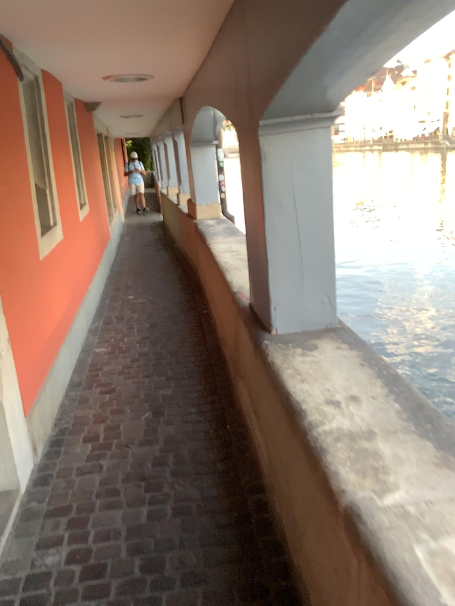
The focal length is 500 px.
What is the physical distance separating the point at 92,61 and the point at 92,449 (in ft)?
7.49

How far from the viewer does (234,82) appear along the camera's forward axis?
2.13 m

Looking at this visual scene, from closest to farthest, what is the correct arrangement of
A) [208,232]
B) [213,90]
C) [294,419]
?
1. [294,419]
2. [213,90]
3. [208,232]

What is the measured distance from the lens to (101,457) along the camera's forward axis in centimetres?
245

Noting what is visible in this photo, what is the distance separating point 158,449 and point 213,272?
1661mm

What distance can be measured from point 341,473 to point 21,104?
2443 millimetres

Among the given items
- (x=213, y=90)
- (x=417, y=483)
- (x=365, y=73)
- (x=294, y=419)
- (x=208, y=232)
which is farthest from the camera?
(x=208, y=232)

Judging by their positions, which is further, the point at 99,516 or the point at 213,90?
the point at 213,90

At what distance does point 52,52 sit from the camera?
2697 mm

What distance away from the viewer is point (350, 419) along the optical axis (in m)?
1.45

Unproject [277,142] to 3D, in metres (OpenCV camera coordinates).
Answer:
(0.19, -0.62, 1.93)

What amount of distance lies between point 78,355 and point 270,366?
2.25m

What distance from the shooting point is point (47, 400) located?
2.78 m

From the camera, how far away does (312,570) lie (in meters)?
1.40

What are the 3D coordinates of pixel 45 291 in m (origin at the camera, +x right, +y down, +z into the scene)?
(-1.08, -0.06, 2.93)

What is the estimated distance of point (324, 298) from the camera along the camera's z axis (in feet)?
7.06

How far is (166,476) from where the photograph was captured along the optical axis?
227 centimetres

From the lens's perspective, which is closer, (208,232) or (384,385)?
(384,385)

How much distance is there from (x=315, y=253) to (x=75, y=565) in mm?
1504

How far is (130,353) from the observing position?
3770mm

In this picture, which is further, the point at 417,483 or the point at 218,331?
the point at 218,331

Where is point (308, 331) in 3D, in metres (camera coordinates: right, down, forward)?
(0.34, 0.13, 2.14)

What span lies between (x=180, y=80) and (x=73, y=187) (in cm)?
128
